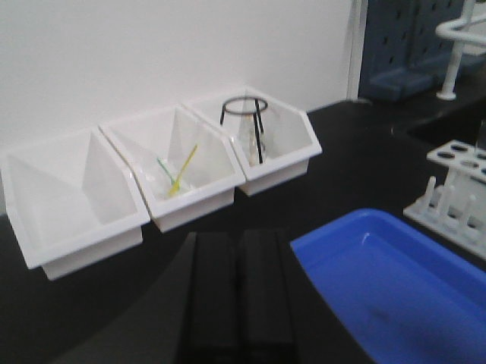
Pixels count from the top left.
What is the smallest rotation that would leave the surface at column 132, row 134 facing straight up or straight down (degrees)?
about 84°

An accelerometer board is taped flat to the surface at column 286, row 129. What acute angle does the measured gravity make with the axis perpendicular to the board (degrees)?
about 86°

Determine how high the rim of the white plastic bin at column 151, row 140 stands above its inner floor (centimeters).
about 9.9 cm

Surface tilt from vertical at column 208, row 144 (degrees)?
about 9°

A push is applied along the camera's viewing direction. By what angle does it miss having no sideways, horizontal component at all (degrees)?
about 56°

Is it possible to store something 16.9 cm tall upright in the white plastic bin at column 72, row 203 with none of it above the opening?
no

